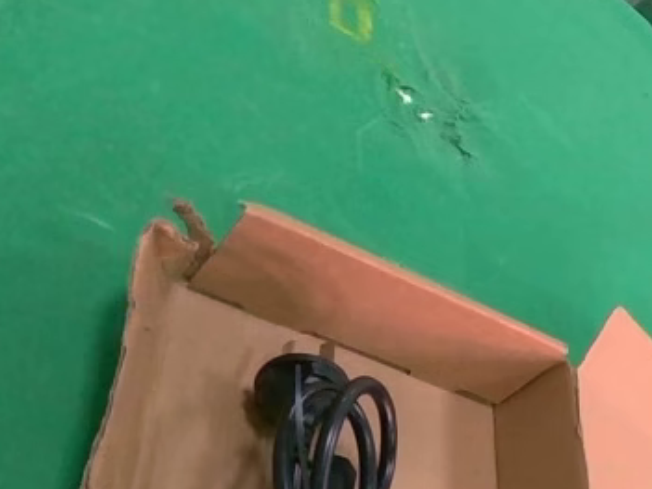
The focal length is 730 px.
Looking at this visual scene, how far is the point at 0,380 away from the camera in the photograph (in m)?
0.253

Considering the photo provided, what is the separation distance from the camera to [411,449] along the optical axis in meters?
0.327

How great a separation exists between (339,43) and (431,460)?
9.94 inches

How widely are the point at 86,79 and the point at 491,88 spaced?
0.296 metres

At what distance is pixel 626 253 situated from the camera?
1.719ft

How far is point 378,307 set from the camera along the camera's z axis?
311 millimetres

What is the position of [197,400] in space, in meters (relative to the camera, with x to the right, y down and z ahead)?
(-0.048, 0.060, 0.283)

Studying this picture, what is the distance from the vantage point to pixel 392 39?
0.483 metres

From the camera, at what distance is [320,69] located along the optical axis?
1.401 feet

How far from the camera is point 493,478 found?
1.131 feet

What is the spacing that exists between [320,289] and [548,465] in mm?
137

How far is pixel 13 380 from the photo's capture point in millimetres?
255

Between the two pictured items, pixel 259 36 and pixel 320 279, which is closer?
pixel 320 279

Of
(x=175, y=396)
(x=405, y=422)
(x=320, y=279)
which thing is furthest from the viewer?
(x=405, y=422)

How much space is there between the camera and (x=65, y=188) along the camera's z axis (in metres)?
0.301

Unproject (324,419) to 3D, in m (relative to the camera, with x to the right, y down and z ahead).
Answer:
(0.000, 0.062, 0.255)

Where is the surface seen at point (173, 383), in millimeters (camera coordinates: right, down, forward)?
(-57, 53, 280)

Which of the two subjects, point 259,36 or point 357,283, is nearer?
point 357,283

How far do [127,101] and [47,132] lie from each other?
0.142ft

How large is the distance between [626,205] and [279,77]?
31.1 centimetres

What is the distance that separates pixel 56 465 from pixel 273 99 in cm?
21.7

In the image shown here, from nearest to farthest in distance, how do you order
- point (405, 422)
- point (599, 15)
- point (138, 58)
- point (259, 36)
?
point (405, 422) < point (138, 58) < point (259, 36) < point (599, 15)
